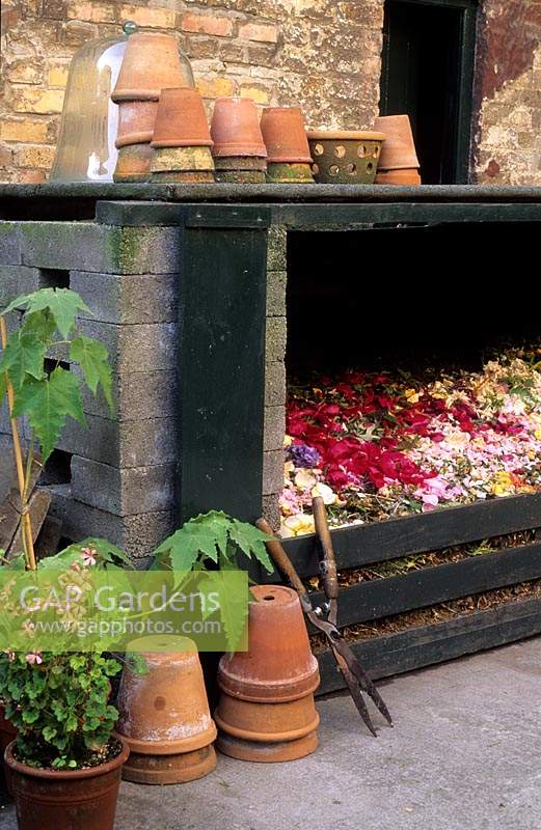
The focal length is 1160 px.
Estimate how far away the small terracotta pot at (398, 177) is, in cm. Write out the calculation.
Edges: (375, 179), (420, 177)
Real size ≈ 18.7 cm
Size in the image = √((420 − 375)² + (179 − 177)²) = 45 px
Distance = focal length × real size / size in the image = 1160 × 18.7 / 45 = 482.0 cm
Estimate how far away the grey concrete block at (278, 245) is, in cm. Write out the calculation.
Edges: (277, 225), (276, 271)
Real size ≈ 15.8 cm
Size in the image = √((277 − 276)² + (271 − 225)²) = 46 px
Distance = focal length × real size / size in the image = 1160 × 15.8 / 46 = 398.4 cm
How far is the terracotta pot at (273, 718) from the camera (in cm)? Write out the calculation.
Edges: (215, 718), (318, 718)
Real size ≈ 33.9 cm
Size in the image = 318 − 215 = 103 px
Distance = focal length × real size / size in the image = 1160 × 33.9 / 103 = 381.8 cm
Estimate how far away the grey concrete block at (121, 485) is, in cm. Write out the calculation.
Edges: (70, 483), (173, 493)
Real size ≈ 34.6 cm
Size in the image = √((173 − 70)² + (493 − 483)²) = 103 px
Distance = focal length × real size / size in the image = 1160 × 34.6 / 103 = 389.7 cm
